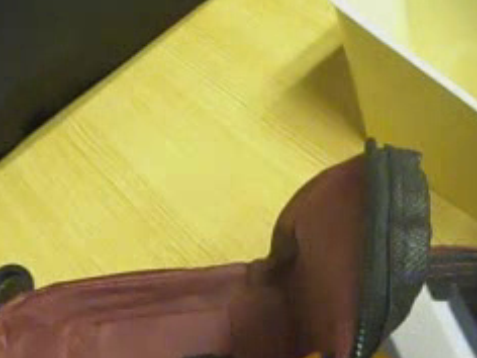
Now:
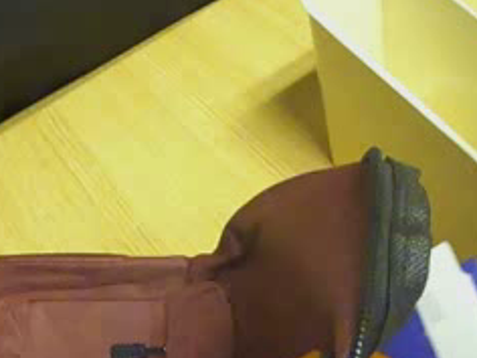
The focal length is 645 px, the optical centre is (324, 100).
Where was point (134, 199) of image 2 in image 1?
[175, 200]
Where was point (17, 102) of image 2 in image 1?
[43, 113]
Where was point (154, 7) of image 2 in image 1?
[168, 2]
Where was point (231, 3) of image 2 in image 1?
out of view
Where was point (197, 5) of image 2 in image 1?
out of view
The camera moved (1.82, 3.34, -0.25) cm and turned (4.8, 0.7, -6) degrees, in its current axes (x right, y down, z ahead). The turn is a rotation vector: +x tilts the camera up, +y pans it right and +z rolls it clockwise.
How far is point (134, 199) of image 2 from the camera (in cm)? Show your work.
Match in image 1: (175, 200)
Lens distortion: too large to triangulate
Estimated depth ~ 53.5 cm
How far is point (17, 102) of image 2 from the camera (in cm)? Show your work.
Match in image 1: (43, 113)
Lens distortion: too large to triangulate
Estimated depth ~ 58.8 cm
